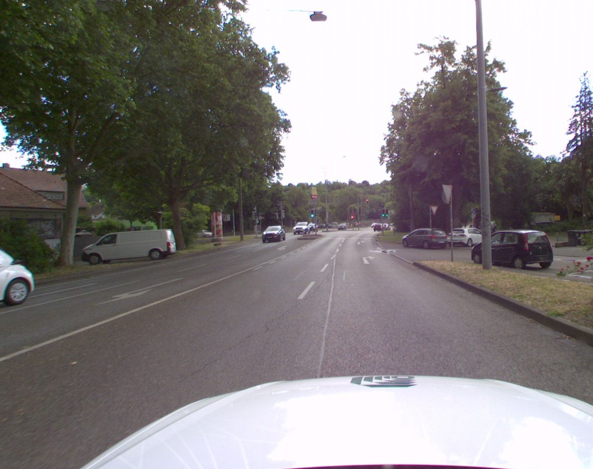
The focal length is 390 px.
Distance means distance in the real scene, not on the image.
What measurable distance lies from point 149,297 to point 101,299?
125 cm

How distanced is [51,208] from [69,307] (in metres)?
29.4

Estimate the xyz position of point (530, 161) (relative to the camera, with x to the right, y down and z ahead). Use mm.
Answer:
(27299, -8386, 40996)

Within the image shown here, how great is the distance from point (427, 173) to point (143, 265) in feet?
72.6

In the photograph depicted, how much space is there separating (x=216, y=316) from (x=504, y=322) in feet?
16.8

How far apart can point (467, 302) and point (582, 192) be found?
41239 millimetres

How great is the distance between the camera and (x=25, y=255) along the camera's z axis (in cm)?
1122

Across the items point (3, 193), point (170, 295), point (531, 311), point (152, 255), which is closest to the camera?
point (531, 311)

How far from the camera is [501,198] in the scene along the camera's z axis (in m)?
41.4

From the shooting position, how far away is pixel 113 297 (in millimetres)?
10997

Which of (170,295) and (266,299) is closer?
(266,299)

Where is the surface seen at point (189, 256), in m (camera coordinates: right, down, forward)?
(-7.08, 1.47, 29.48)

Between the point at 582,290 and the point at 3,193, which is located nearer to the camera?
the point at 582,290

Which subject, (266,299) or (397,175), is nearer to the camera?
(266,299)

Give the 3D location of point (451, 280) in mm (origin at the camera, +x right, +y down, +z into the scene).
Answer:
(4570, 1328, 10830)

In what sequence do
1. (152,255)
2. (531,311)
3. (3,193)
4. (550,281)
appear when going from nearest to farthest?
(531,311) → (550,281) → (152,255) → (3,193)

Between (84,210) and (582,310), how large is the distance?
74.6 metres

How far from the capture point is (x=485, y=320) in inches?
247

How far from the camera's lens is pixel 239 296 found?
9929mm

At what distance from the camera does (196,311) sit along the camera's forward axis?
8.25m

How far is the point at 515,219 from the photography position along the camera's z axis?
4183 centimetres

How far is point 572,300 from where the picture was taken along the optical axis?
6.27 metres

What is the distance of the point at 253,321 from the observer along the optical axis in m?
7.10
